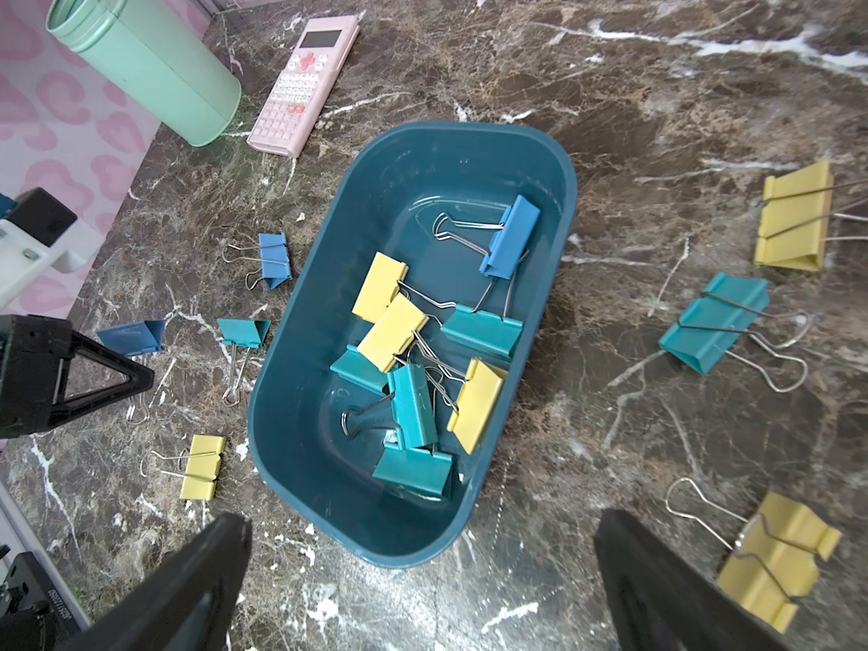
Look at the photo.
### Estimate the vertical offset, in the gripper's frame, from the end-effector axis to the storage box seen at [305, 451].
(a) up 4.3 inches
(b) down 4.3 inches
b

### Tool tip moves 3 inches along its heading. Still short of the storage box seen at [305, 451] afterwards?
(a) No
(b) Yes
b

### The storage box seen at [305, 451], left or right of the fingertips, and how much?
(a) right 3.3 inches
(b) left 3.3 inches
b

